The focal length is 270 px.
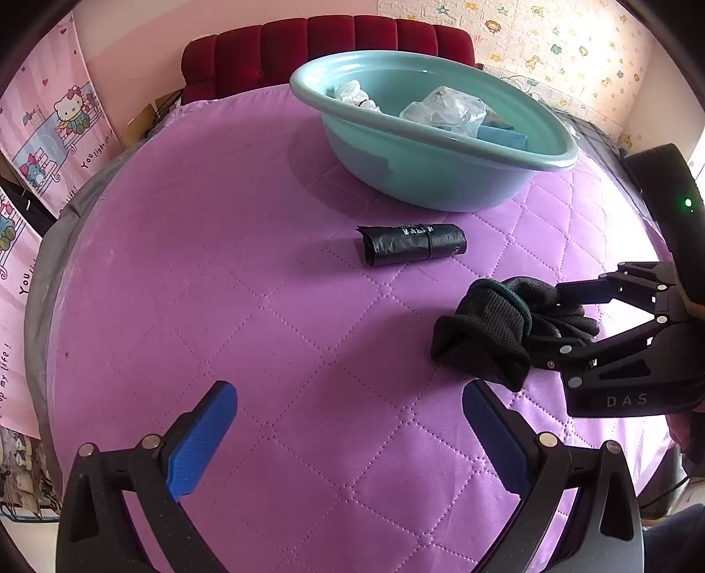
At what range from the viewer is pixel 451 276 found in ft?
0.63

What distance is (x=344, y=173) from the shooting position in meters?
0.24

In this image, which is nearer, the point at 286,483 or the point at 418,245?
the point at 286,483

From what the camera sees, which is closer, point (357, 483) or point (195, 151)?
point (357, 483)

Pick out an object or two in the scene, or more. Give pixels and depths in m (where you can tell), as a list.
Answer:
- red padded headboard (331,39)
- teal basin (440,141): 0.118 m

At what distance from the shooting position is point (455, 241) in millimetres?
184

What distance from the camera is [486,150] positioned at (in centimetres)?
11.5

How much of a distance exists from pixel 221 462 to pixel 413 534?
12.6 centimetres

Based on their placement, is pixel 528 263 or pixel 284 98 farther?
pixel 284 98

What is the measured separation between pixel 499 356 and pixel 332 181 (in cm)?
20.2

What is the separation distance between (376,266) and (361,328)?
44 mm

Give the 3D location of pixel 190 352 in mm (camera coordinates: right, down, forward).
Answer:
(-109, 33, 163)

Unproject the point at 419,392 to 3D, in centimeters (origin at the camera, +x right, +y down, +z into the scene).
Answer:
(4.4, 5.4, 15.7)

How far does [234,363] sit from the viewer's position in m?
0.16

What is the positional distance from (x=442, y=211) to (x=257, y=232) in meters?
0.16

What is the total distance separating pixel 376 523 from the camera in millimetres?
121

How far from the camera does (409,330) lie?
0.572 feet

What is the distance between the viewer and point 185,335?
16.8 cm
